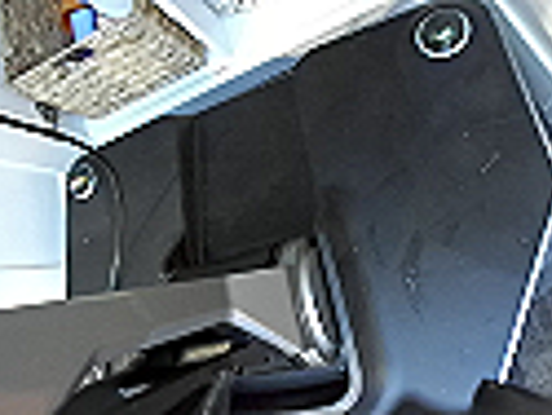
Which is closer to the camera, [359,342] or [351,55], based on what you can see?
[359,342]

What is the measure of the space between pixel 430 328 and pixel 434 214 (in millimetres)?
113

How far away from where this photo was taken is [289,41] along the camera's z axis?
2.360ft

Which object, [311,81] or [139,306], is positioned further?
[311,81]

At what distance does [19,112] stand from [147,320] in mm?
729

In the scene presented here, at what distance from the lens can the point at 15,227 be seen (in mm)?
669

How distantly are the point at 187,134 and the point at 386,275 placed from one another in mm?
353

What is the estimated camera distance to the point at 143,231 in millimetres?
545

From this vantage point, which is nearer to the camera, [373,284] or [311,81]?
[373,284]

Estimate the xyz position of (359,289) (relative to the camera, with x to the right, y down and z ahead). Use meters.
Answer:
(0.088, 0.086, 0.401)

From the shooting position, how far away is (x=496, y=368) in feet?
1.120

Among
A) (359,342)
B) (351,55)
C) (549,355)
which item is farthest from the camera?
(549,355)

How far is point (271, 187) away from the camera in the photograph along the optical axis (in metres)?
0.508

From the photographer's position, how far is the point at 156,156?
0.565 m

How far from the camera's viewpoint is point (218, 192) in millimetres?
544

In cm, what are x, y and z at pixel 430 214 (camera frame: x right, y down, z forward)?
(15.8, 0.7, 39.1)

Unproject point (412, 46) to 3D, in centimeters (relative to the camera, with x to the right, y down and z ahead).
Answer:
(15.5, -18.2, 43.3)

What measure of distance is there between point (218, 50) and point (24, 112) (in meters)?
0.396

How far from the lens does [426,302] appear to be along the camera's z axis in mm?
375

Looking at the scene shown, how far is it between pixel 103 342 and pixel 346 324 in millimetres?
250

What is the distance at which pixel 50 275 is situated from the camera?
69.1cm

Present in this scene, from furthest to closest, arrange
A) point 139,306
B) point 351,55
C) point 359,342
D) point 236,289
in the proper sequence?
point 351,55 → point 359,342 → point 236,289 → point 139,306

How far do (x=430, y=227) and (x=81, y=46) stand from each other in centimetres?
60.4
